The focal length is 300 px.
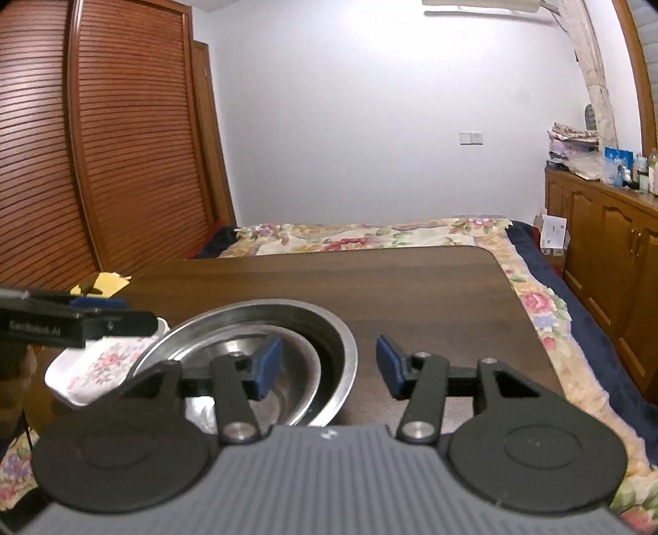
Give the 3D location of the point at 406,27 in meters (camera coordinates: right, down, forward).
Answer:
(0.537, -1.703, 1.593)

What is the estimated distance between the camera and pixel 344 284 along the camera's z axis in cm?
39.5

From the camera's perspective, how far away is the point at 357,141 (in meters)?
2.037

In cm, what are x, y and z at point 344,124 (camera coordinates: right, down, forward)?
(9.9, -102.9, 201.1)

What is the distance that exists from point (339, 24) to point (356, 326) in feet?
7.574

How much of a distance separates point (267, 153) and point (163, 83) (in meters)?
1.246

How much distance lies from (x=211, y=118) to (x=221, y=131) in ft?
0.533

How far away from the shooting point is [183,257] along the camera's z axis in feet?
4.167

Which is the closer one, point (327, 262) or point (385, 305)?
point (385, 305)

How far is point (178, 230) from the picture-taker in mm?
1234

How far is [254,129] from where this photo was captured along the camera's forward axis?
2184 millimetres

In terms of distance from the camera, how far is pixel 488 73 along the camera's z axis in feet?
5.179

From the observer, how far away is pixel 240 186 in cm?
240.8

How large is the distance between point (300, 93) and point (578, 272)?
224.5 centimetres

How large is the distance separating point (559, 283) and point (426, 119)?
1.515m

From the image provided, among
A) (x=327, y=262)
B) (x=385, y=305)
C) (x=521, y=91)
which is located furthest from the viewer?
(x=521, y=91)

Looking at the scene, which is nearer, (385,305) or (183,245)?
(385,305)

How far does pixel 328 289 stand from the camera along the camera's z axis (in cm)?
38.8

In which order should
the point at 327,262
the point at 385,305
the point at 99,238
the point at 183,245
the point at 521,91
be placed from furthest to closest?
the point at 521,91 → the point at 183,245 → the point at 99,238 → the point at 327,262 → the point at 385,305

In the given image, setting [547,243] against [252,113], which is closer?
[547,243]

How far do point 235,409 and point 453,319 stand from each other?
0.879 feet

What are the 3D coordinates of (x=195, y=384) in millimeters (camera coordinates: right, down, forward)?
(-37, 32, 74)

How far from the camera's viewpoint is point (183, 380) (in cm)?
7.2
